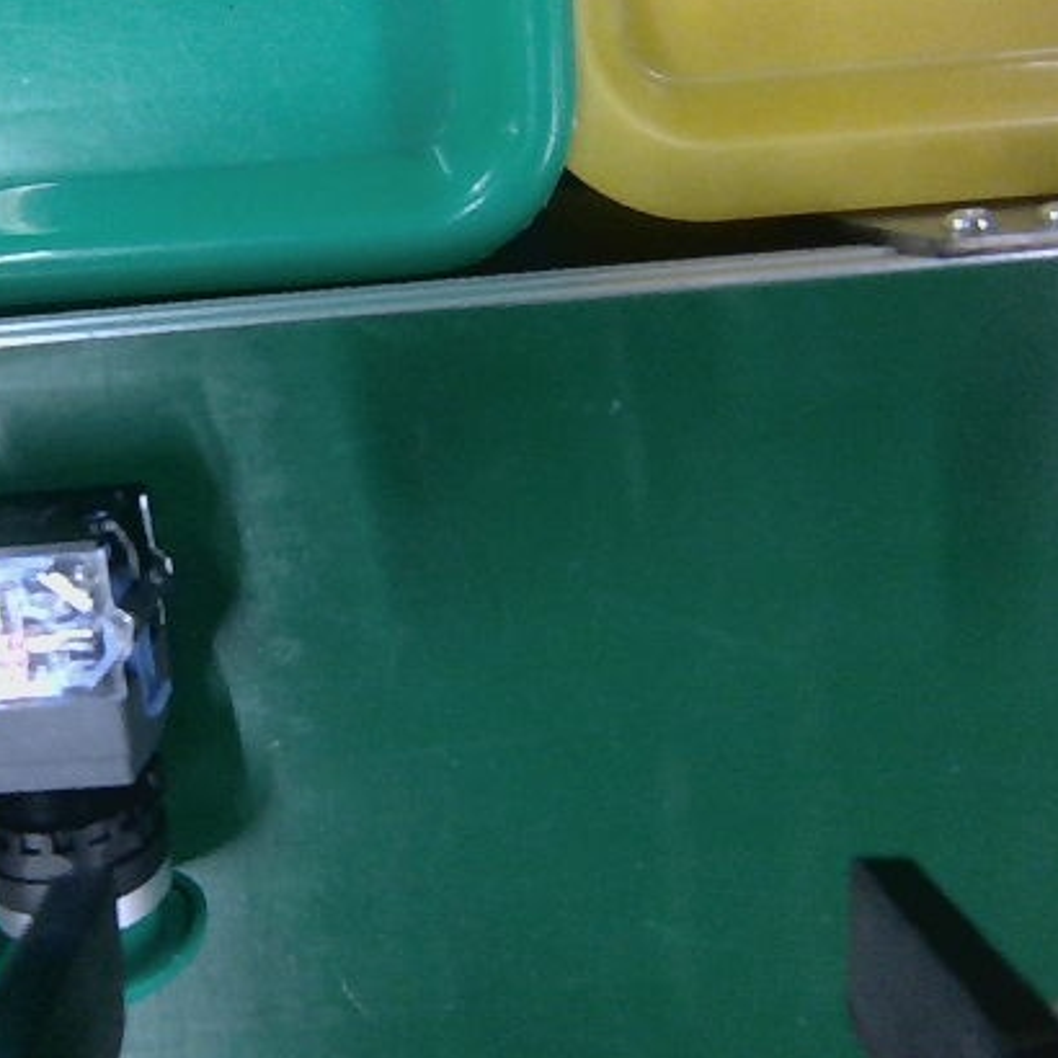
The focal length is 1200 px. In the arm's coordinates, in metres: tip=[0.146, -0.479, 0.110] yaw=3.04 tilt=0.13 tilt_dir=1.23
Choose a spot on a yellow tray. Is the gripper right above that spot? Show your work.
Yellow tray: pixel (827, 21)
Going straight down, the gripper lands at: (464, 736)
Offset right in the picture ≈ 0.073 m
Offset up in the picture ≈ 0.120 m
Picture right, in the arm's axes = (cos(yaw), sin(yaw)) = (cos(3.04), sin(3.04)) = (-0.995, 0.101)
Picture up, in the arm's axes = (-sin(yaw), cos(yaw)) = (-0.101, -0.995)
Move = offset right × picture right + offset up × picture up = 0.073 × (-0.995, 0.101) + 0.120 × (-0.101, -0.995) = (-0.085, -0.112) m
Goal = tip + move = (0.146, -0.479) + (-0.085, -0.112) = (0.061, -0.591) m
Distance to move = √((-0.085)² + (-0.112)²) = 0.141 m
Lined up (within 0.02 m)? 0.141 ≥ 0.02, so no
